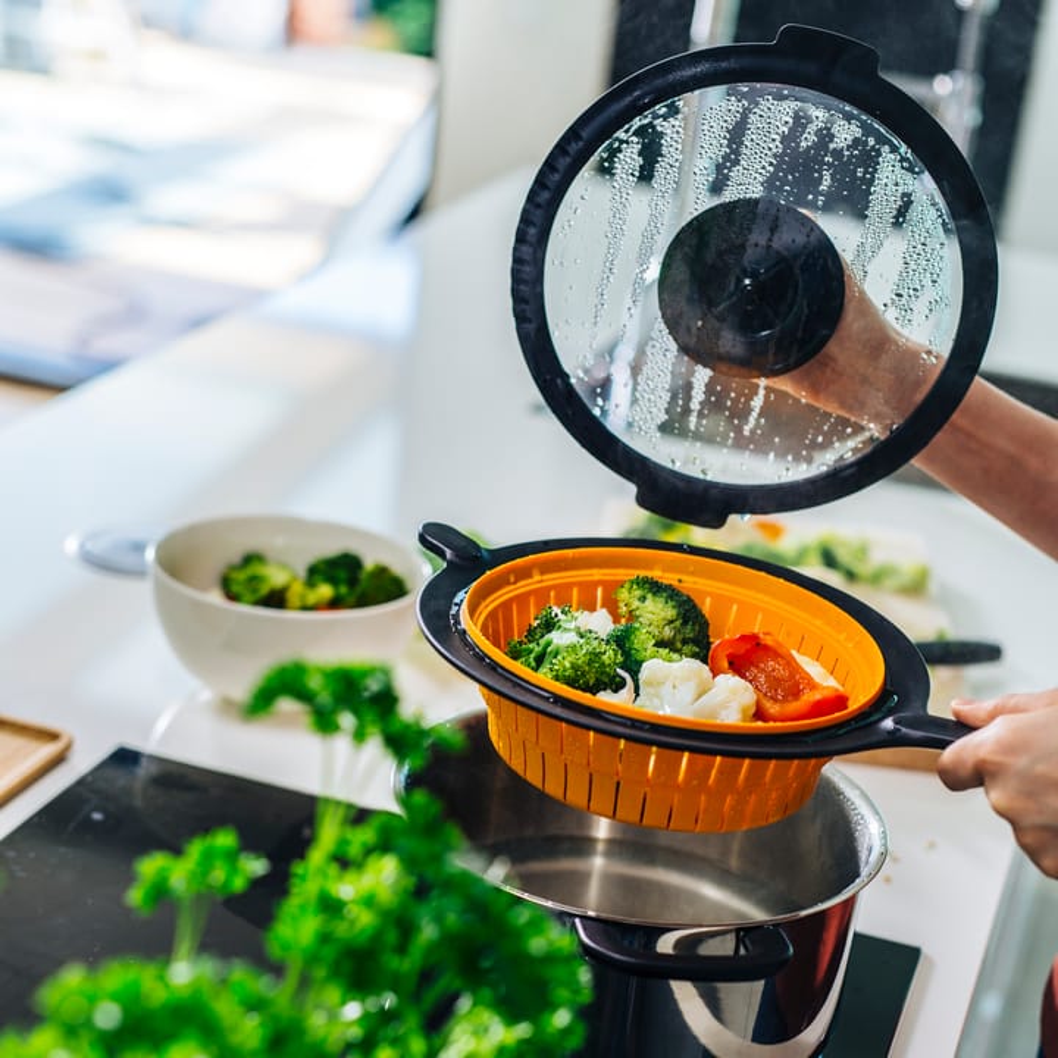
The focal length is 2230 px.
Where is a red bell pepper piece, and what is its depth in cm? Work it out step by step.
Pixel: (775, 678)
Opposite edges: (714, 642), (839, 711)
Span in the image = √((839 - 714)² + (711 - 642)²) = 143 px
Real span ≈ 7.1 cm
Depth = focal length × real span / span in the image = 2230 × 7.1 / 143 = 110.7 cm
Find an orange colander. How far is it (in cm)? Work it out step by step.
Pixel: (648, 739)
Opposite edges: (423, 629), (957, 735)
Span in the image = √((957 - 423)² + (735 - 629)²) = 544 px
Real span ≈ 26.5 cm
Depth = focal length × real span / span in the image = 2230 × 26.5 / 544 = 108.6 cm
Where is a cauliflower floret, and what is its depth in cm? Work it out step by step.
Pixel: (694, 691)
Opposite edges: (639, 681), (756, 704)
Span in the image = √((756 - 639)² + (704 - 681)²) = 119 px
Real span ≈ 5.8 cm
Depth = focal length × real span / span in the image = 2230 × 5.8 / 119 = 108.7 cm
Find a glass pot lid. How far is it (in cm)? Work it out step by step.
Pixel: (754, 278)
Opposite edges: (591, 450), (917, 106)
Span in the image = √((917 - 591)² + (450 - 106)²) = 474 px
Real span ≈ 25.0 cm
Depth = focal length × real span / span in the image = 2230 × 25.0 / 474 = 117.6 cm
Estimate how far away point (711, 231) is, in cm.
117.3
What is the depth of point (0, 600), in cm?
153.8
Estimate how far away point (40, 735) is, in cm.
134.7
